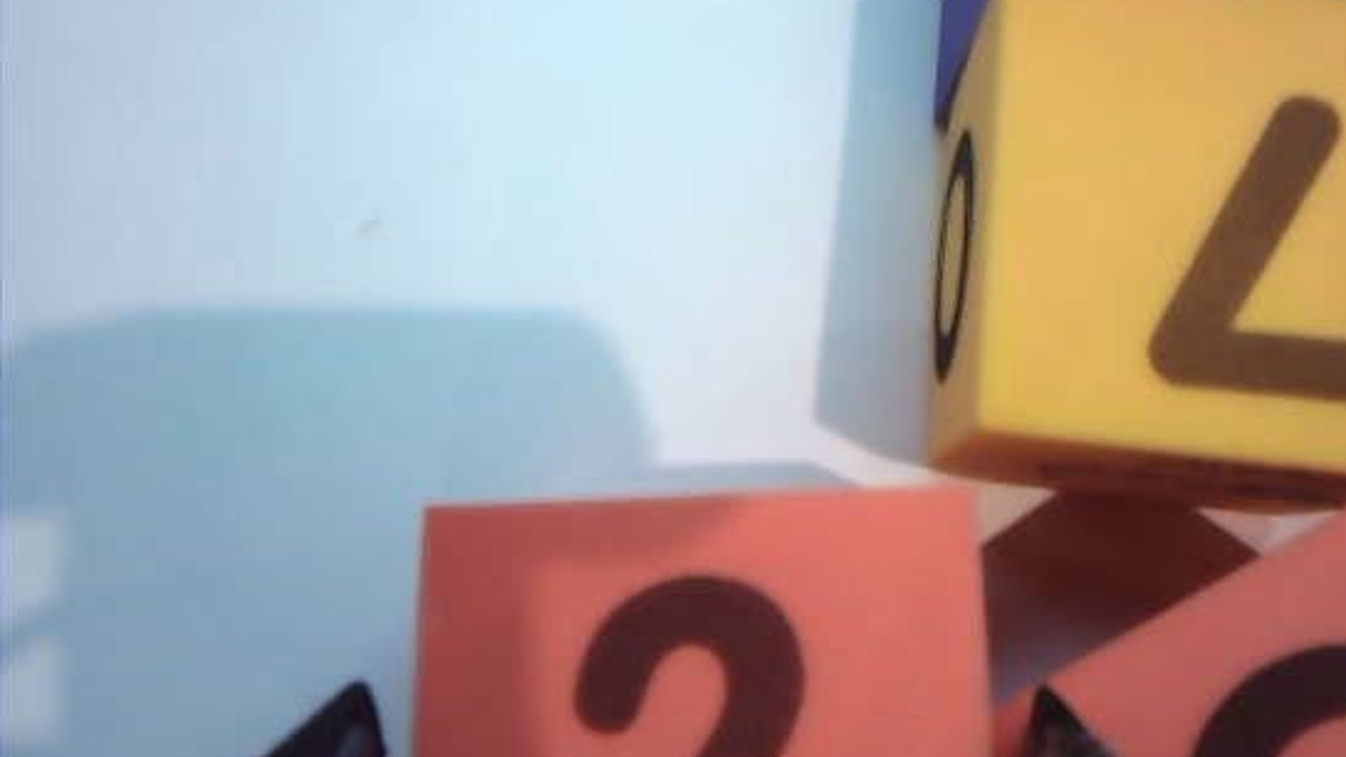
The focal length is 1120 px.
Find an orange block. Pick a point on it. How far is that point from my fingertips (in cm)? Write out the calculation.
Where the fingertips would meet: at (700, 732), depth ≈ 9.5 cm
Orange block: at (676, 686), depth ≈ 9.4 cm
Ahead = object depth - fingertip depth = 9.4 - 9.5 = -0.1 cm
Right of the fingertips ≈ -0.2 cm
Down from the fingertips ≈ -0.4 cm
Total distance = sqrt(ahead^2 + right^2 + down^2) = sqrt((-0.1)^2 + (-0.2)^2 + (-0.4)^2) = 0.5 cm
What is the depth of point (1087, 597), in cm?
14.3
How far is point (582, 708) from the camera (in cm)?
9.3
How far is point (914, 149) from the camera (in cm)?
15.8
